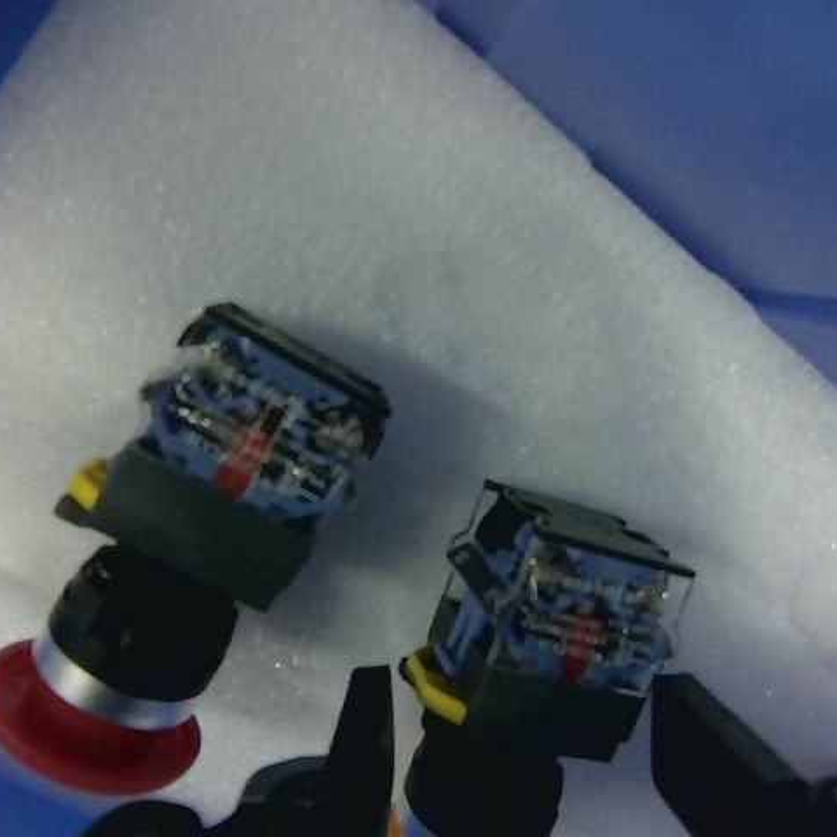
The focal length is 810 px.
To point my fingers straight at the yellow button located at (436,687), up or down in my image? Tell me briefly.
Up.
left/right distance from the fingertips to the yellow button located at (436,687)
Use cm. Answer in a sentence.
It comes to 1.6 centimetres left.
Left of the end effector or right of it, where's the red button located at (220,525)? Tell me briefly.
Left, as far as I can tell.
